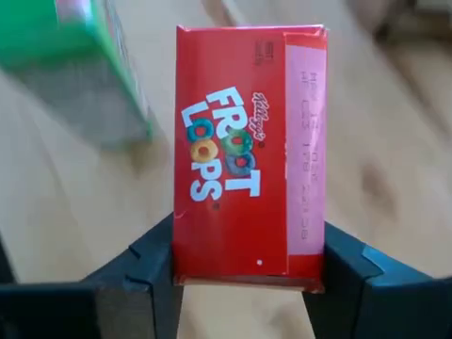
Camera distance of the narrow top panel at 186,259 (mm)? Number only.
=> 73
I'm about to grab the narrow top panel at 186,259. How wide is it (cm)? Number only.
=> 3.8
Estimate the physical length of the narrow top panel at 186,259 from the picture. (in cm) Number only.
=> 6.4
